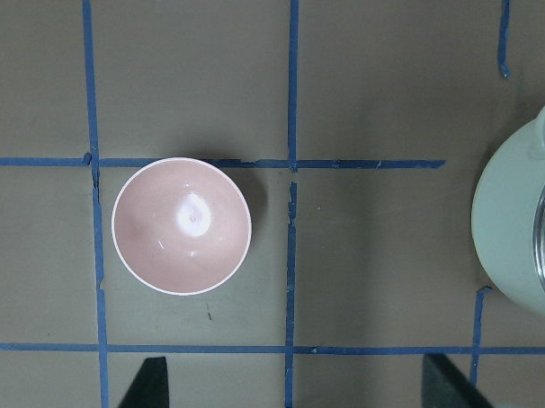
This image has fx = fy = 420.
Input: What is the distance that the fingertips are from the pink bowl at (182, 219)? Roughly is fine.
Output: 37 cm
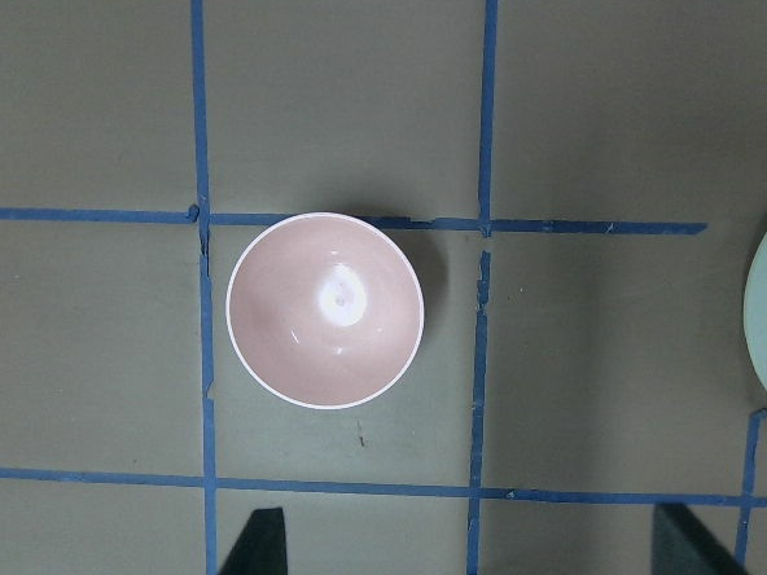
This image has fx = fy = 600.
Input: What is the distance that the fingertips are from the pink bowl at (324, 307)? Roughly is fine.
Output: 37 cm
